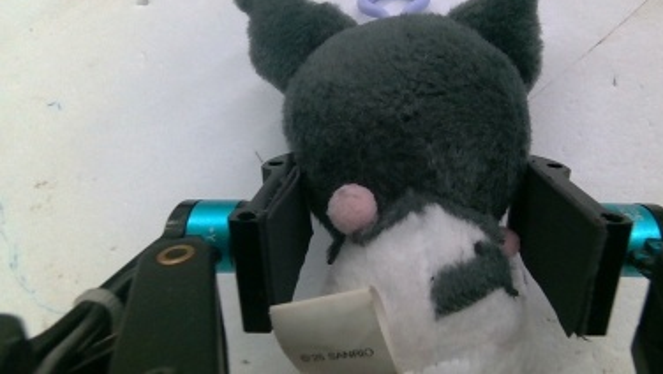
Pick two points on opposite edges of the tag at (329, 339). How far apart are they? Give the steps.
Real size ≈ 1.6 cm
Opposite edges: (284, 349), (384, 329)
Size in the image = √((384 − 284)² + (349 − 329)²) = 102 px
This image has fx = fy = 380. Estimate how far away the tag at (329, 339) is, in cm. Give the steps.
Depth = focal length × real size ÷ size in the image = 380 × 1.6 ÷ 102 = 6.0 cm
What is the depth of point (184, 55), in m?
0.159
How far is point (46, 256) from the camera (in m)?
0.135
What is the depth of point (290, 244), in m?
0.080
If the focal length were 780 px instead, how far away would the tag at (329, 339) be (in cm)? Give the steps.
Depth = focal length × real size ÷ size in the image = 780 × 1.6 ÷ 102 = 12.2 cm
